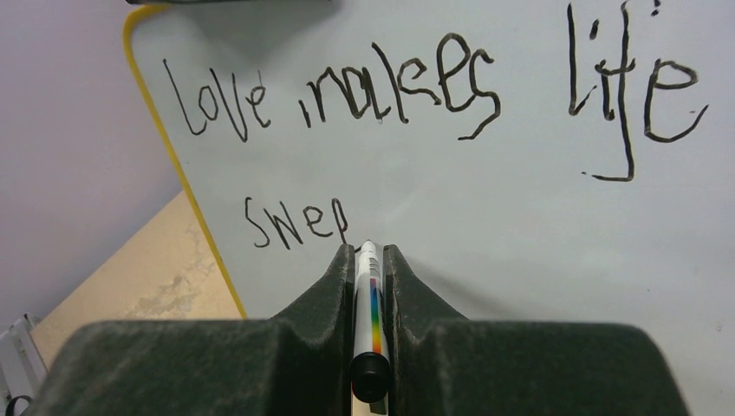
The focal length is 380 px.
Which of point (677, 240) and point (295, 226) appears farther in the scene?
point (295, 226)

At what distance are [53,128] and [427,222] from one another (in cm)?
57.5

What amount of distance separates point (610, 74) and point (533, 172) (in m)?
0.049

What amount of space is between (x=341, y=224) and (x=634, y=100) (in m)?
0.160

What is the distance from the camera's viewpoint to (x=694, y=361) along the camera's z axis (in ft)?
0.606

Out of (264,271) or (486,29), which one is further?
(264,271)

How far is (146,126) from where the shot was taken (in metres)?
0.599

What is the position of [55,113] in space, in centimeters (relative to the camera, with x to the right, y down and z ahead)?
(-43.9, -13.6, 51.0)

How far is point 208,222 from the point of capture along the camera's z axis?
28.6 cm

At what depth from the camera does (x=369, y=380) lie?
0.088 metres

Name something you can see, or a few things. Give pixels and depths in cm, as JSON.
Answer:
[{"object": "white marker", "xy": [367, 299], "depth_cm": 11.6}]

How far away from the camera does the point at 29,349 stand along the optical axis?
0.490m

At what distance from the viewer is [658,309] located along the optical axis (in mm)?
179

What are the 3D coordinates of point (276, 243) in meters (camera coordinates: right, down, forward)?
(-0.069, 0.021, 0.266)

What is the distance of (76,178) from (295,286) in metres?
0.472

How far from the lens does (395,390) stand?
0.284ft

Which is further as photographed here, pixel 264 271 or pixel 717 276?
pixel 264 271

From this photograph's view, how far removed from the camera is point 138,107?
58.5 cm
